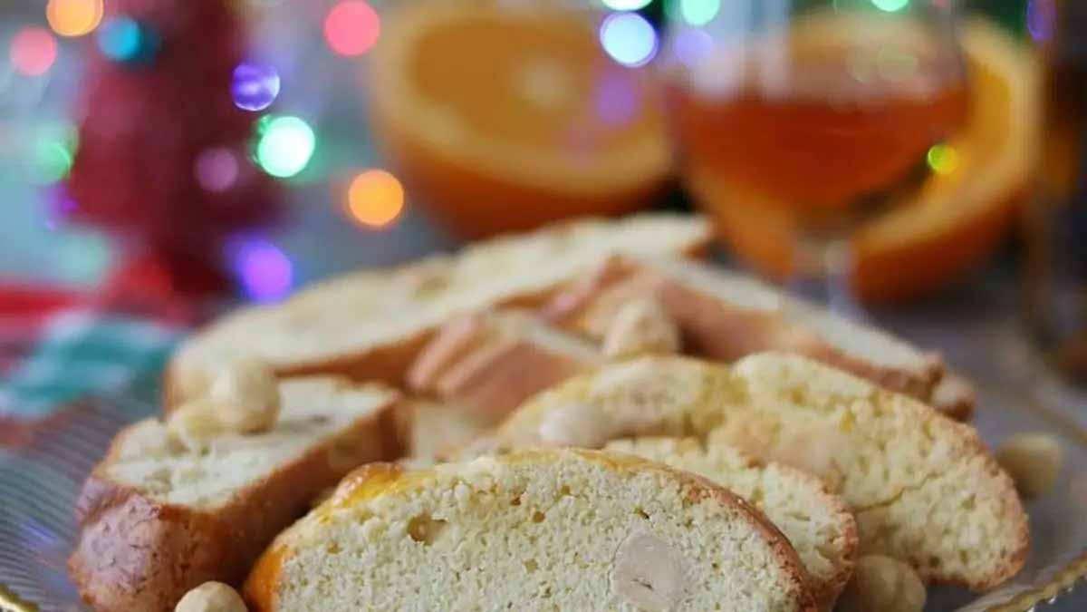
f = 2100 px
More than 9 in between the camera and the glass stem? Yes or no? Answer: yes
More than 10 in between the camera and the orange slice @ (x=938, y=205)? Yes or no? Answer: yes
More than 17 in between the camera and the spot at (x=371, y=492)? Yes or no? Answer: no
